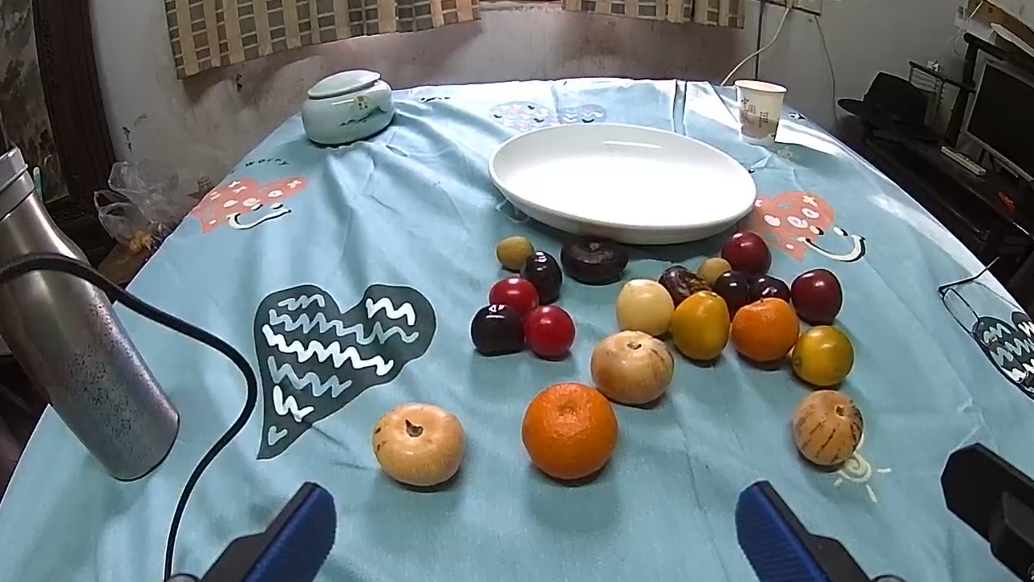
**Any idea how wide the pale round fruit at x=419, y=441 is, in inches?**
Roughly 1.8 in.

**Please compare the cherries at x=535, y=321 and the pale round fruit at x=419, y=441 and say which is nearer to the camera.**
Looks like the pale round fruit.

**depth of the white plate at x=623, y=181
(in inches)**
Estimated at 19.0 in.

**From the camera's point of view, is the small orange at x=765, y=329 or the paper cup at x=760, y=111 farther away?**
The paper cup is farther.

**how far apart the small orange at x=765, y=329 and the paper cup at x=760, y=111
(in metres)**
0.439 m

